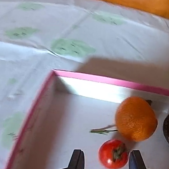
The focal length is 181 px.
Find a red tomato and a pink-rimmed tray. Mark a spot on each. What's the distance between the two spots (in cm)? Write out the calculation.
Red tomato: pixel (113, 154), depth ≈ 14.3 cm
Pink-rimmed tray: pixel (130, 84), depth ≈ 18.7 cm
Difference across the image ≈ 6.5 cm
Depth difference = 18.7 − 14.3 = 4.4 cm
Straight-line distance = √(difference across the image² + depth difference²) = √(6.5² + 4.4²) = 7.8 cm
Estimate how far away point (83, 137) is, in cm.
17.2
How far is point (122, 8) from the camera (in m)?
0.368
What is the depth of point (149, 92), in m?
0.186
